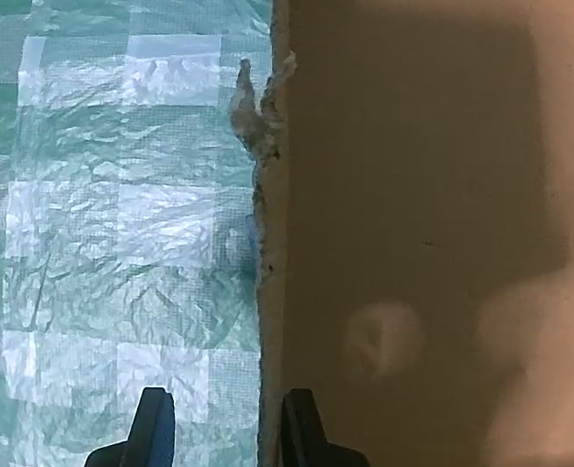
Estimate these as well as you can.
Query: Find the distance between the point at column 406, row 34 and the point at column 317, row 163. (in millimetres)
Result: 62 mm
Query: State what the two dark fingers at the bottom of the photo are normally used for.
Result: They are normally used for gripping and picking up objects.
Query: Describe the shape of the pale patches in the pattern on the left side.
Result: Roughly square or rectangular
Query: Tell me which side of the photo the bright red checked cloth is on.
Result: The checked covering is on the left, but it's pale blue-green and white, not bright red.
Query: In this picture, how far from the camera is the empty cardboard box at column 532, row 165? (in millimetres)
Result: 196 mm
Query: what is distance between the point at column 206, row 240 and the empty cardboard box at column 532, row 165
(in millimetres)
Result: 131 mm
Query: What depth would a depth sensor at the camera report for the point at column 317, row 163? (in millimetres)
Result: 192 mm
